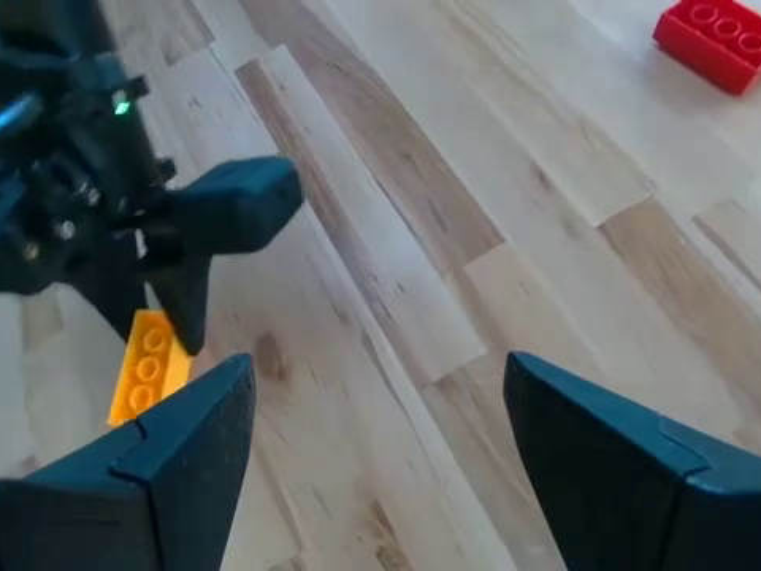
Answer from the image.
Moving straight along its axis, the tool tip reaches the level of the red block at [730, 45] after 224 millimetres.
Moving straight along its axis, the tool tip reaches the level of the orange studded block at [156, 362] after 144 millimetres.
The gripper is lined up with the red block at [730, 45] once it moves 213 millimetres right and 83 millimetres up.
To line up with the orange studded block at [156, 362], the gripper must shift left.
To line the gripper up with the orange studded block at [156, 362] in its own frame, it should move 106 millimetres left and 76 millimetres down.
